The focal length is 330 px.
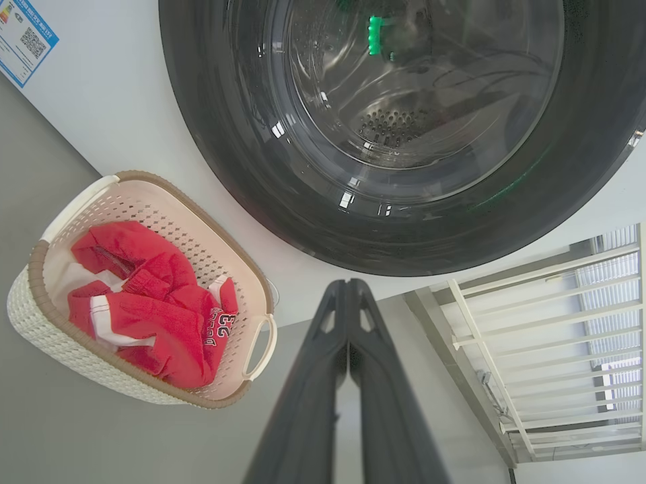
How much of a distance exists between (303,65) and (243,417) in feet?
1.79

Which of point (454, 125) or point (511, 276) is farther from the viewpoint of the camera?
point (511, 276)

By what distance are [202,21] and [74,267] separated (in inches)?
12.69

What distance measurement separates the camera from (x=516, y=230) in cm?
35.7

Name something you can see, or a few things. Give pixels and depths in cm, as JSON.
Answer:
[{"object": "basket", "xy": [44, 323], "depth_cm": 30.6}, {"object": "door", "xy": [617, 114], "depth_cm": 27.6}]

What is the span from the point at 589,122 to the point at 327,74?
27.2 centimetres

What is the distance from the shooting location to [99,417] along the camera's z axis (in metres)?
0.41

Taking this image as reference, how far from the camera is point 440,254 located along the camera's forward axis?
394mm

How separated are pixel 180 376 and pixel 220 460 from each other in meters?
0.23

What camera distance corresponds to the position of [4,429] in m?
0.33

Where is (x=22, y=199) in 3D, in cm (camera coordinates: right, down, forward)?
(-36.0, -5.1, 40.9)

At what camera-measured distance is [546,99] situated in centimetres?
29.9

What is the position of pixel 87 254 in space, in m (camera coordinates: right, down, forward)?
(-0.292, 0.015, 0.427)

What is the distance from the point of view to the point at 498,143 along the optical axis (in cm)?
34.0

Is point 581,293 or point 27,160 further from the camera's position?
point 581,293

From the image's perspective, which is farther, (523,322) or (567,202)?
(523,322)

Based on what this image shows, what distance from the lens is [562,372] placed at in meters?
1.38

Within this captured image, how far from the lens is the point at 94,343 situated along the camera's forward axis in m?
0.30
